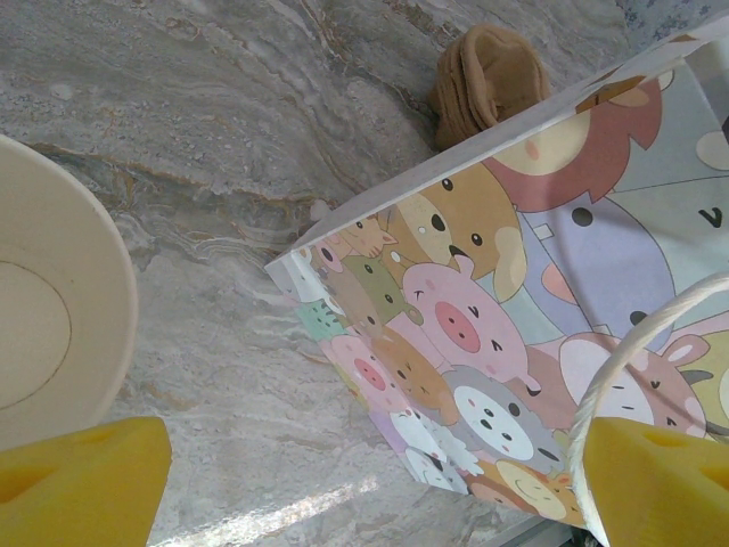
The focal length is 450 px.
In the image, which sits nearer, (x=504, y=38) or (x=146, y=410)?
(x=146, y=410)

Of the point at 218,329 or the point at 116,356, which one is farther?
the point at 218,329

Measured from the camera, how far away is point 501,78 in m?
0.42

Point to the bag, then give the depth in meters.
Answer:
(512,284), 0.159 meters

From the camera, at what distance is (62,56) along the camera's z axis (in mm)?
268

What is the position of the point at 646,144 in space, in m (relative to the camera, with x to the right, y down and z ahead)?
(0.067, -0.031, 0.107)

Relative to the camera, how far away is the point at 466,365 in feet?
0.68

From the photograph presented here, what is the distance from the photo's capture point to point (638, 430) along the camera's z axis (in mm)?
81

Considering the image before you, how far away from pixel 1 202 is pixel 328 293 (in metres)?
0.17

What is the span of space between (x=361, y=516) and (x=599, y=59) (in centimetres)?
66.3

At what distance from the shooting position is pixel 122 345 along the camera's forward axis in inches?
4.39

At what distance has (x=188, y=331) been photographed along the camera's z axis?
11.15 inches

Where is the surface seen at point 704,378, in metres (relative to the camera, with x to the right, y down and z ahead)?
(0.098, 0.031, 0.130)

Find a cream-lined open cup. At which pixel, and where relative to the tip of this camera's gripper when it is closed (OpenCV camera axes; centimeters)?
[46, 329], offset (-13.7, -1.2, 9.2)

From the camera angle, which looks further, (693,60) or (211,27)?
(211,27)

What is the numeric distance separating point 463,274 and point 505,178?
47 mm

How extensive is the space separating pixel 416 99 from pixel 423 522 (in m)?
0.37

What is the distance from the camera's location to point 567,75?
0.58m

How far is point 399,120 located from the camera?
407 millimetres
